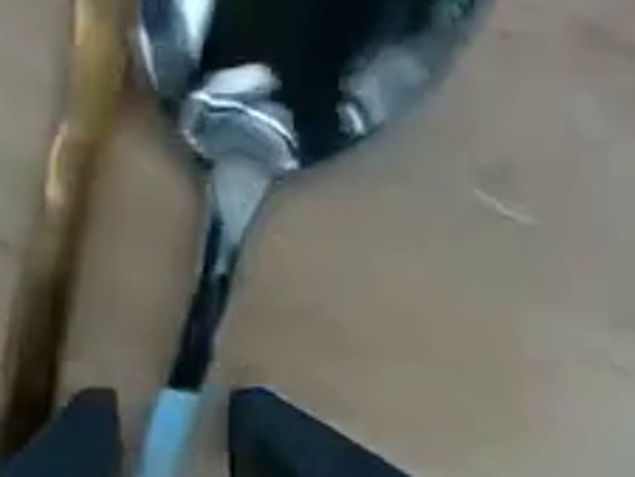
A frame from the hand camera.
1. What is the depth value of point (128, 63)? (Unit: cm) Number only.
9.2
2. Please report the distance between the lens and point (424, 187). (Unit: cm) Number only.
10.4
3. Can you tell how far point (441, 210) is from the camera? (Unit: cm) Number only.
10.5
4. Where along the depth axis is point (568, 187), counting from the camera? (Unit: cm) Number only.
10.8
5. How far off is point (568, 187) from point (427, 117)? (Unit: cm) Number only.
1.8
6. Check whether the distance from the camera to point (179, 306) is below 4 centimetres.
No.
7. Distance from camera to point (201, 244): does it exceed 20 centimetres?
No.
